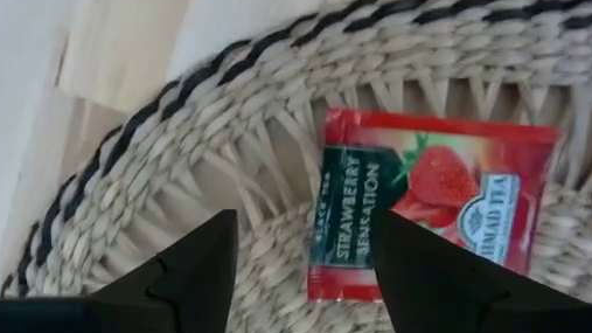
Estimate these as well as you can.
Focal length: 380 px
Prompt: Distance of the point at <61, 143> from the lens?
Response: Estimated at 137 mm.

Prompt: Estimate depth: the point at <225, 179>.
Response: Its depth is about 135 mm.

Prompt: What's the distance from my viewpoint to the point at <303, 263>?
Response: It's about 139 mm away.

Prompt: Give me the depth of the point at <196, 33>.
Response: About 132 mm from the camera.

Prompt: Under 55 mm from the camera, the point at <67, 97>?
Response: no

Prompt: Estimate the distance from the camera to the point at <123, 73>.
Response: Roughly 134 mm.

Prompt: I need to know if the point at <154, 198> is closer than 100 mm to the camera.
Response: no

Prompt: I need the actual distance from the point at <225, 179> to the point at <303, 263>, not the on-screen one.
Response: roughly 41 mm

